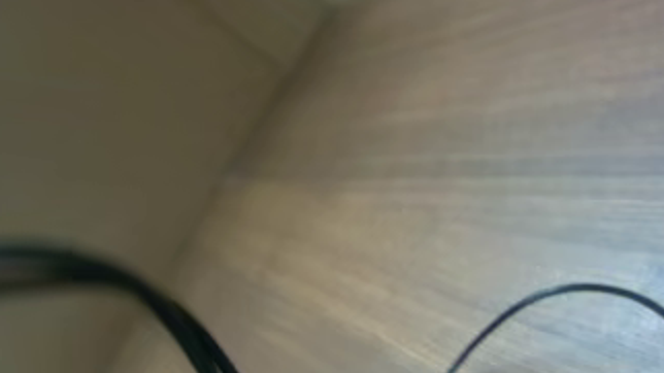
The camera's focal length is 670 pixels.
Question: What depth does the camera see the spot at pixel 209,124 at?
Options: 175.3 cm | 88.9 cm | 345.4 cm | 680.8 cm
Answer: 88.9 cm

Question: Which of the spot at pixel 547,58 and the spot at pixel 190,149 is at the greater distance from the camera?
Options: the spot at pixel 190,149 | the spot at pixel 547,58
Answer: the spot at pixel 190,149

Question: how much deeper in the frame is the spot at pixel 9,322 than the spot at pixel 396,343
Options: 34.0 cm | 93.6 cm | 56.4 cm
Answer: 34.0 cm

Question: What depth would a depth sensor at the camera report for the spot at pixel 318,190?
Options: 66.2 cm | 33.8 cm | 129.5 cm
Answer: 66.2 cm

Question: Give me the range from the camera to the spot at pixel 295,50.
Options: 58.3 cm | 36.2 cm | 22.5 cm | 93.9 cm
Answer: 93.9 cm

